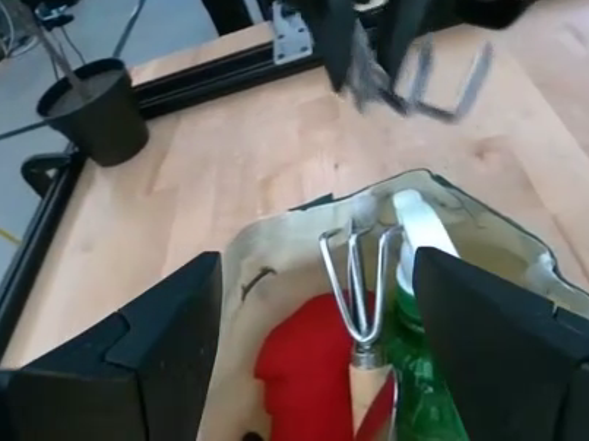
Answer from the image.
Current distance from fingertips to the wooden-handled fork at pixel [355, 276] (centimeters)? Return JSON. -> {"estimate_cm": 13.3}
